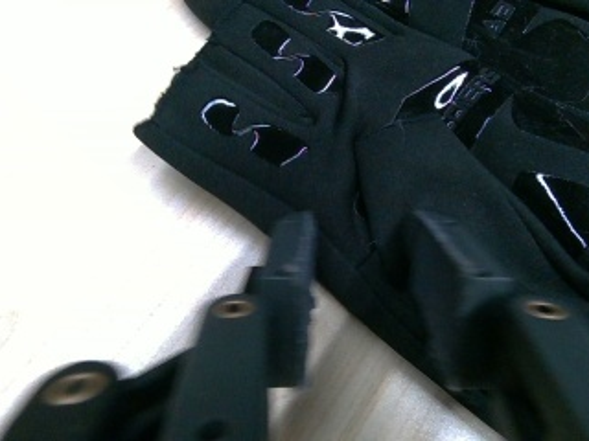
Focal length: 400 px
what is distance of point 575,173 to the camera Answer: 96 mm
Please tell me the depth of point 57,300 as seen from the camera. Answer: 112 mm
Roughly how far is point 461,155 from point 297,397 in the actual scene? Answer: 75 mm
